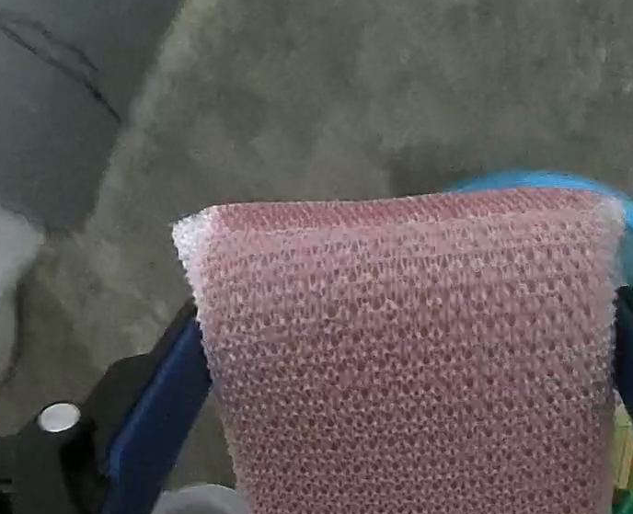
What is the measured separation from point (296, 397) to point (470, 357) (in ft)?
0.108

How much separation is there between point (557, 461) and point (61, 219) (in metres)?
1.076

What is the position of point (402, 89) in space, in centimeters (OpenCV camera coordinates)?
(10.4, -20.5, 66.8)

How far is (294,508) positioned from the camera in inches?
4.32

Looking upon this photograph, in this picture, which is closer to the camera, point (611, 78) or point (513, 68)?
point (611, 78)

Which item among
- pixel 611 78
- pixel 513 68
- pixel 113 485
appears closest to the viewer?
pixel 113 485

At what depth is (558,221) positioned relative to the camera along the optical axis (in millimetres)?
91

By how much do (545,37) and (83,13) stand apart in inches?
31.94

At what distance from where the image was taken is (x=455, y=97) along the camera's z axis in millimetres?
616

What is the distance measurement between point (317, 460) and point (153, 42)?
43.36 inches

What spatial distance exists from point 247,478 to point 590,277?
0.255 feet

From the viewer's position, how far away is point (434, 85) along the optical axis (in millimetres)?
638

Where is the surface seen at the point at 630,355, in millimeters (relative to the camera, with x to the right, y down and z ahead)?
(55, 20, 89)

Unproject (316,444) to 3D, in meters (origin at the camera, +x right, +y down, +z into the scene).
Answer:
(-0.001, 0.036, 0.106)

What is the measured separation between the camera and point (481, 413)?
0.319 ft

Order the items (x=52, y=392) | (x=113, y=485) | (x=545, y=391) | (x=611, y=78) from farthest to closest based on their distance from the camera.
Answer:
(x=52, y=392), (x=611, y=78), (x=545, y=391), (x=113, y=485)

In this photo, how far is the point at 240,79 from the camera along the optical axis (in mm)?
882

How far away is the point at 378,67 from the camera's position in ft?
2.311

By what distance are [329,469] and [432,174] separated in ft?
1.753

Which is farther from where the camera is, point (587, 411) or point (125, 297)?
point (125, 297)

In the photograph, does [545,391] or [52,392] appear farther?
[52,392]

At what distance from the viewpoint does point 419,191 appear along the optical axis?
61.4 centimetres

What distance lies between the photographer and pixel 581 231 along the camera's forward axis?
9.0 centimetres
